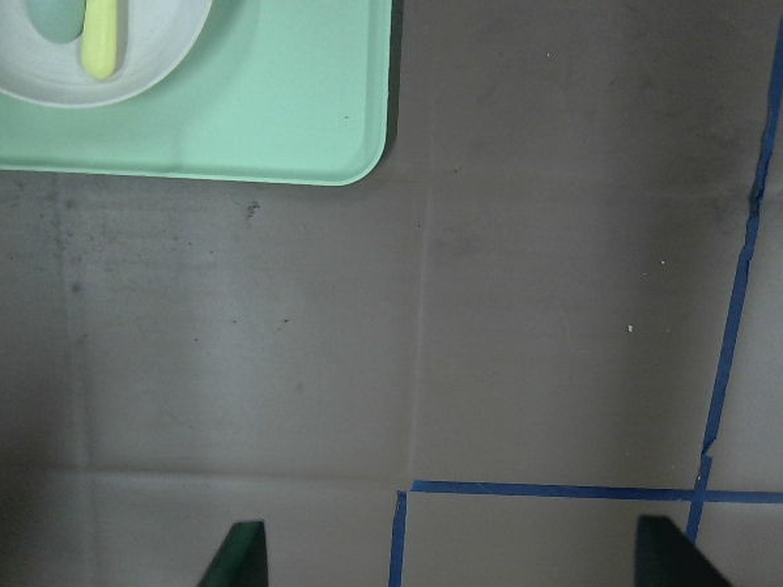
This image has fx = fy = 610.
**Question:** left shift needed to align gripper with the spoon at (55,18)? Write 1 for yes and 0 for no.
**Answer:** 1

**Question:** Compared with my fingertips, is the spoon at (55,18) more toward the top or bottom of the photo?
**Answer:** The spoon at (55,18) is closer to the top edge than the fingertips.

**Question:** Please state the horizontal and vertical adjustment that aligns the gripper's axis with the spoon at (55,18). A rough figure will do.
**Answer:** It's 23 cm left and 22 cm up in the gripper's frame.

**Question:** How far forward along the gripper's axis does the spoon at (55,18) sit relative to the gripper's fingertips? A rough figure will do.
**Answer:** 24 cm from the fingertips.

